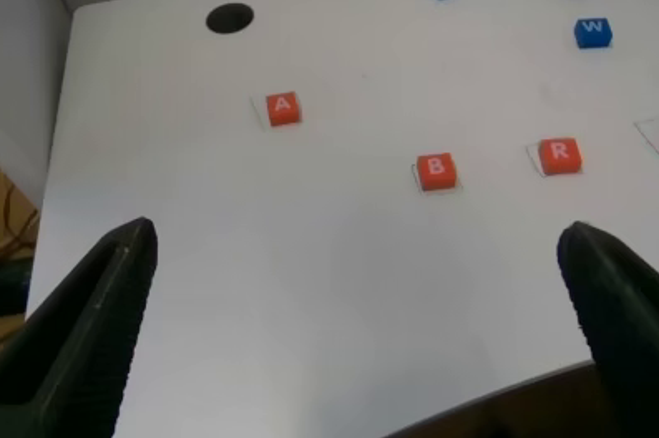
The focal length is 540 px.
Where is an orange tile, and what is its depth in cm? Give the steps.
Pixel: (560, 151)
Opposite edges: (540, 158), (579, 154)
Span in pixels = sqrt((579 - 540)**2 + (158 - 154)**2) = 39 px
Real span ~ 3.4 cm
Depth = focal length * real span / span in pixels = 540 * 3.4 / 39 = 47.1 cm
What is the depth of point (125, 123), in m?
0.568
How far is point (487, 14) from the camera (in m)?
0.602
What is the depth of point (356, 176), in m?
0.502
